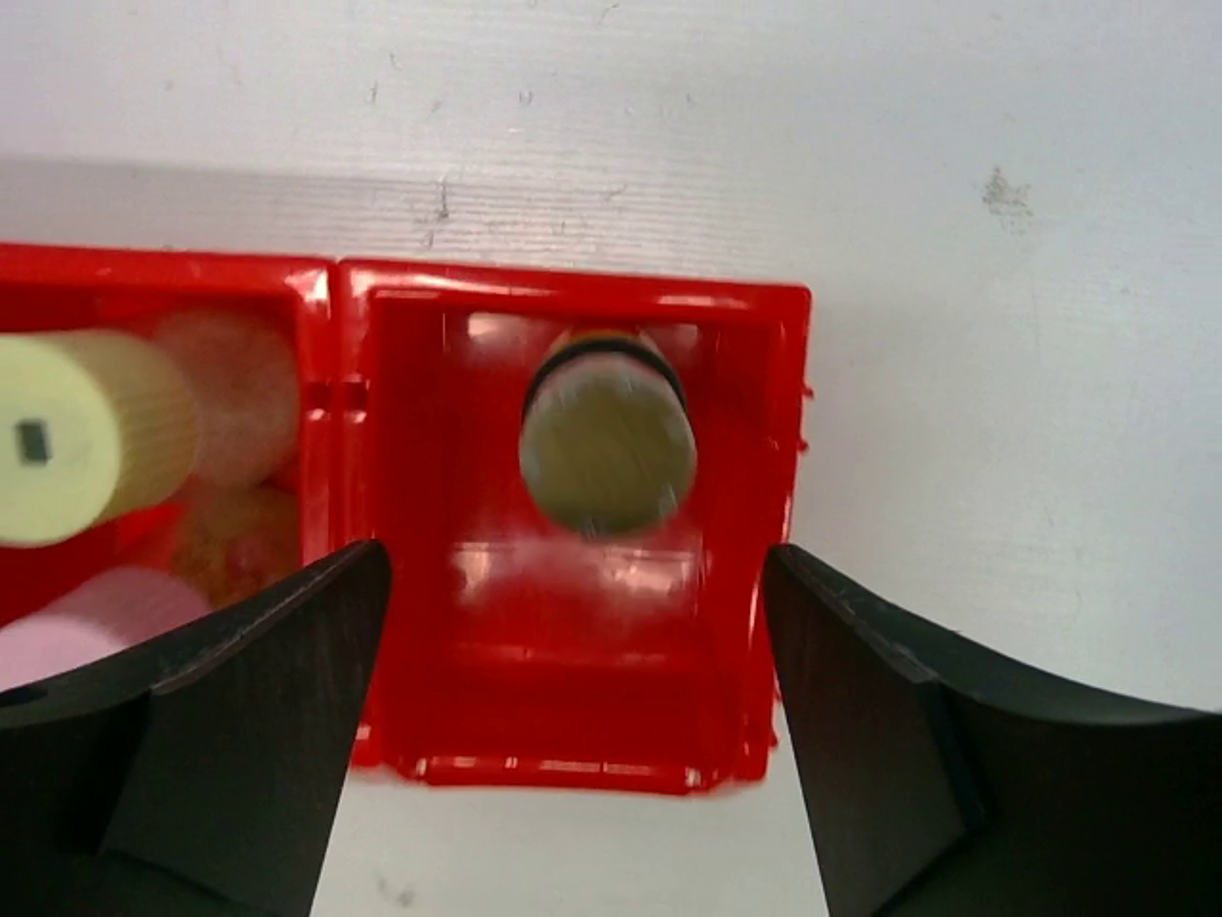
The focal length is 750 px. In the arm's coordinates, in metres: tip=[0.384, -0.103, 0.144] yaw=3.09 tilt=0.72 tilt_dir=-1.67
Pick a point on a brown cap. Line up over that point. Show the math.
Brown cap: at (610, 453)
Where the gripper would land: (575, 461)
Error right in the picture: about 0.005 m
Error up in the picture: about 0.025 m
Picture right, in the arm's axes = (cos(yaw), sin(yaw)) = (cos(3.09), sin(3.09)) = (-0.999, 0.052)
Picture up, in the arm's axes = (-sin(yaw), cos(yaw)) = (-0.052, -0.999)
Move = error right * picture right + error up * picture up = 0.005 * (-0.999, 0.052) + 0.025 * (-0.052, -0.999) = (-0.006, -0.025) m
Goal = tip + move = (0.384, -0.103) + (-0.006, -0.025) = (0.378, -0.128) m
Distance to move = sqrt((-0.006)^2 + (-0.025)^2) = 0.026 m
Lined up already (within 0.02 m)? 0.026 >= 0.02, so no
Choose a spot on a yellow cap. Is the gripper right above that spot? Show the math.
Yellow cap: at (77, 438)
Where the gripper would land: (575, 461)
Error right in the picture: about -0.108 m
Error up in the picture: about 0.021 m
Picture right, in the arm's axes = (cos(yaw), sin(yaw)) = (cos(3.09), sin(3.09)) = (-0.999, 0.052)
Picture up, in the arm's axes = (-sin(yaw), cos(yaw)) = (-0.052, -0.999)
Move = error right * picture right + error up * picture up = -0.108 * (-0.999, 0.052) + 0.021 * (-0.052, -0.999) = (0.107, -0.027) m
Goal = tip + move = (0.384, -0.103) + (0.107, -0.027) = (0.491, -0.130) m
Distance to move = sqrt(0.107^2 + (-0.027)^2) = 0.110 m
Lined up (within 0.02 m)? 0.110 >= 0.02, so no
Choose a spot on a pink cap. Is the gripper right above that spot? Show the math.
Pink cap: at (96, 621)
Where the gripper would land: (575, 461)
Error right in the picture: about -0.112 m
Error up in the picture: about -0.022 m
Picture right, in the arm's axes = (cos(yaw), sin(yaw)) = (cos(3.09), sin(3.09)) = (-0.999, 0.052)
Picture up, in the arm's axes = (-sin(yaw), cos(yaw)) = (-0.052, -0.999)
Move = error right * picture right + error up * picture up = -0.112 * (-0.999, 0.052) + (-0.022) * (-0.052, -0.999) = (0.113, 0.016) m
Goal = tip + move = (0.384, -0.103) + (0.113, 0.016) = (0.497, -0.087) m
Distance to move = sqrt(0.113^2 + 0.016^2) = 0.114 m
Lined up (within 0.02 m)? 0.114 >= 0.02, so no
